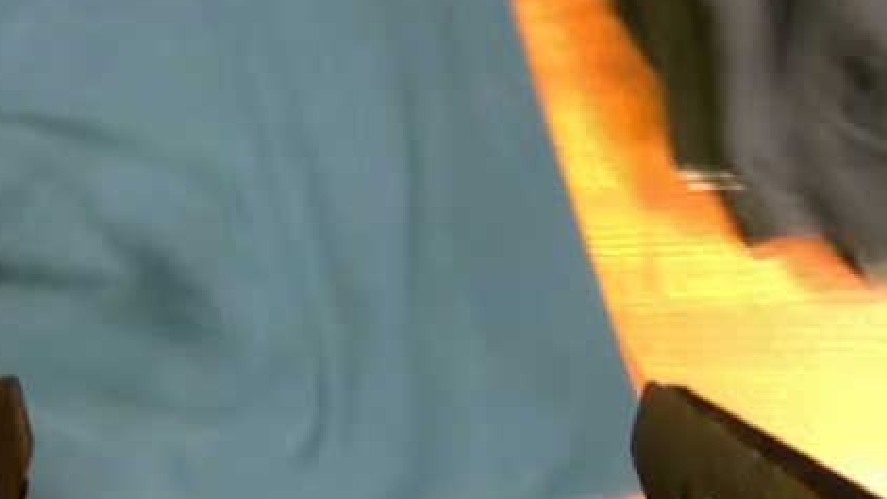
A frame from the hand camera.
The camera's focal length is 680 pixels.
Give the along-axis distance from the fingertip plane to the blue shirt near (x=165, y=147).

27.5 centimetres

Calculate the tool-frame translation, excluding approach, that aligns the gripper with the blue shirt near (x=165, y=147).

left 10.3 centimetres / down 7.8 centimetres

